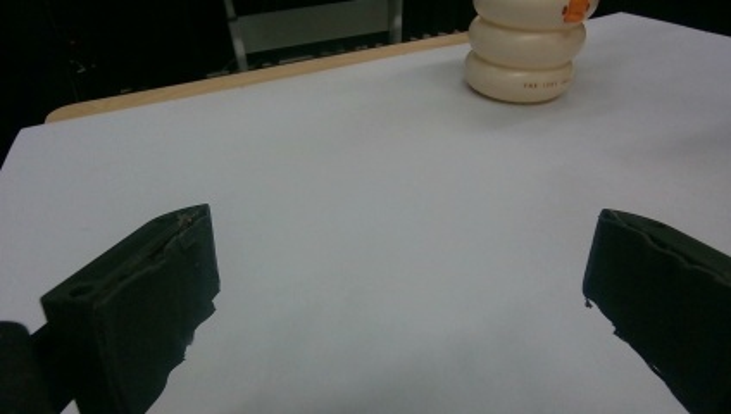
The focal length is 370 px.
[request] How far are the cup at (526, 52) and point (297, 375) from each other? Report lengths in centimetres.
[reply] ~30.4 cm
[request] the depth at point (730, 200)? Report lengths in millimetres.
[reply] ~238 mm
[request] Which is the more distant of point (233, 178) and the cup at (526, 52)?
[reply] The cup at (526, 52)
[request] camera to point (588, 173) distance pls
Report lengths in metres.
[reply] ~0.263 m
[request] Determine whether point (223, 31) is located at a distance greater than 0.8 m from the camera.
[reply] Yes
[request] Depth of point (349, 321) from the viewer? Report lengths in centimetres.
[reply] ~17.6 cm
